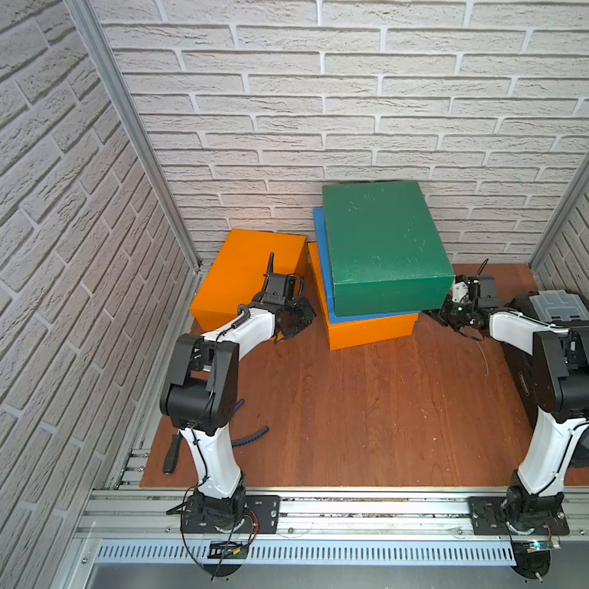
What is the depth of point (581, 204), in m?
1.031
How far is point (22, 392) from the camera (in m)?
0.599
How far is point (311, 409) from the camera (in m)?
0.906
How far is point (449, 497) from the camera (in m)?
0.793
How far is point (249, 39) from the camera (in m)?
0.761
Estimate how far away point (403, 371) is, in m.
0.980
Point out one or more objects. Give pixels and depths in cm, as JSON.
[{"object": "aluminium front rail frame", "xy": [357, 528], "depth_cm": 74.9}]
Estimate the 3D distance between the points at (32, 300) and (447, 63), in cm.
95.0
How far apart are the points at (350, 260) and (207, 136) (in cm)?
54.0
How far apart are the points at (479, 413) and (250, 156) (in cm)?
91.6
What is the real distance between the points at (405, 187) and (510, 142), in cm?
31.6
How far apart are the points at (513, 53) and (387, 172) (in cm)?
38.7
